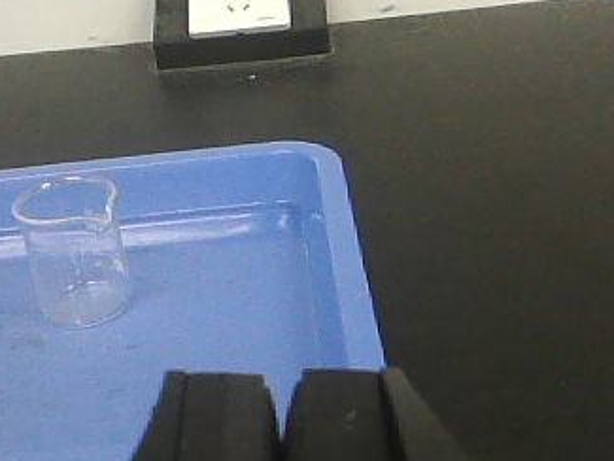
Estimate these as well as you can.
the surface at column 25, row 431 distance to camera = 389 millimetres
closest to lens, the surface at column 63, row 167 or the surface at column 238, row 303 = the surface at column 238, row 303
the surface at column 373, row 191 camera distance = 559 millimetres
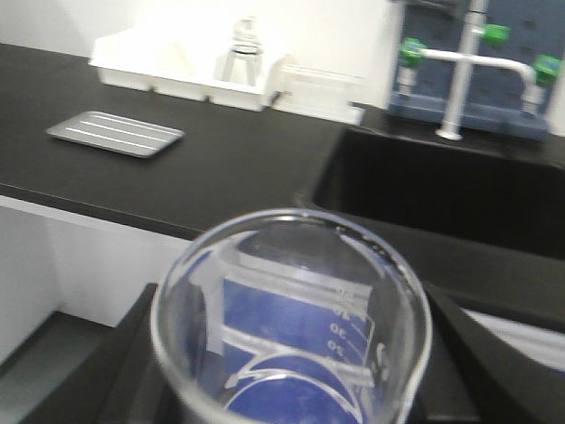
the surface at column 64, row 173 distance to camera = 830 millimetres
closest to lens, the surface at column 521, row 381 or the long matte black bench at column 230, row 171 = the surface at column 521, row 381
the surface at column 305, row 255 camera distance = 120 millimetres
